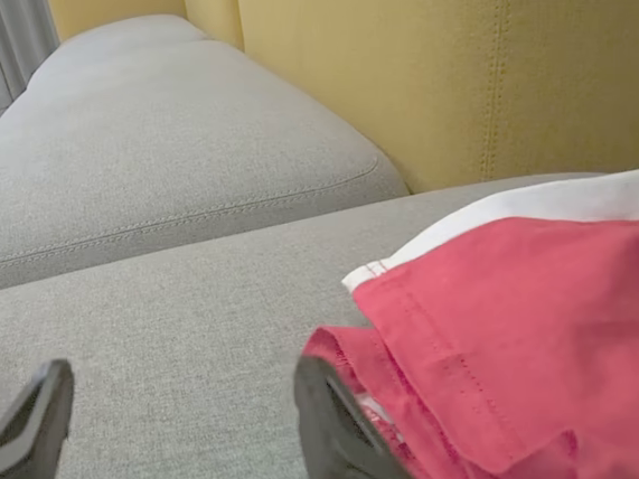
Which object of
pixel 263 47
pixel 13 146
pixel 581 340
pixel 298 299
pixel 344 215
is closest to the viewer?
pixel 581 340

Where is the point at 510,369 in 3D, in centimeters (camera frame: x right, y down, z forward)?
(5.5, 3.9, 17.8)

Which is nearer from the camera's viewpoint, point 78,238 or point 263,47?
point 78,238

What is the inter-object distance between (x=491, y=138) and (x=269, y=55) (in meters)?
0.738

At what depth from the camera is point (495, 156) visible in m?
0.543

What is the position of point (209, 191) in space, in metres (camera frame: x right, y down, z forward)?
(-0.108, -0.048, 0.558)

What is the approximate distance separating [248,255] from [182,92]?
1.916 ft

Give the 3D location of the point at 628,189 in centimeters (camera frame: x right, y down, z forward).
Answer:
(12.0, -1.8, 26.2)

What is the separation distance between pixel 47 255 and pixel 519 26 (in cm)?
44.1

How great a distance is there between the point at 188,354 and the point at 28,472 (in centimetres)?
17.0

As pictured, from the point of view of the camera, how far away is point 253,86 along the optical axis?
0.833m

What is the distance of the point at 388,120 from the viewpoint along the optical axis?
647mm

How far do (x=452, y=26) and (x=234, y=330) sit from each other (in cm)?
37.4

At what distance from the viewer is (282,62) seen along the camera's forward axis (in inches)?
42.81

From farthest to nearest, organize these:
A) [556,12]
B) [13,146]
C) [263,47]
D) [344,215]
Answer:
[263,47], [13,146], [556,12], [344,215]

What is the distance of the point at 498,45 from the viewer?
19.98 inches

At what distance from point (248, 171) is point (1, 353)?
0.363 m

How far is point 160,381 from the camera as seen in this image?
0.221 m

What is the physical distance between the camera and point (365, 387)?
0.601ft

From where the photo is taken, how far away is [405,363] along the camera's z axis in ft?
0.614

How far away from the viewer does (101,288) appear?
318mm

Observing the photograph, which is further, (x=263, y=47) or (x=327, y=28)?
(x=263, y=47)

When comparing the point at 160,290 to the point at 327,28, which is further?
the point at 327,28
